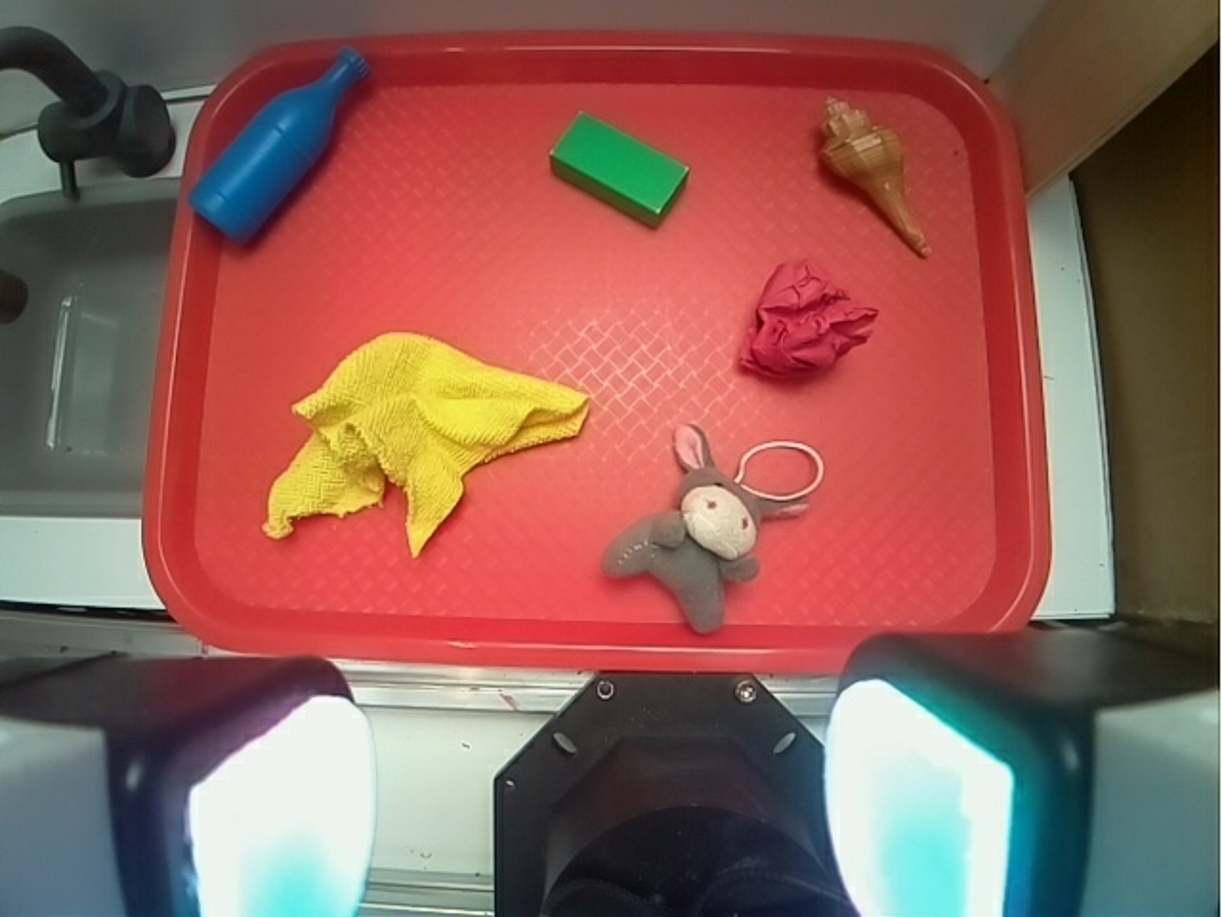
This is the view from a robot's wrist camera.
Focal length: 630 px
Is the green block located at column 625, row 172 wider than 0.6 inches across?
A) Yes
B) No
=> A) Yes
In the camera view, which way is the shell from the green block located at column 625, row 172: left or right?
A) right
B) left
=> A) right
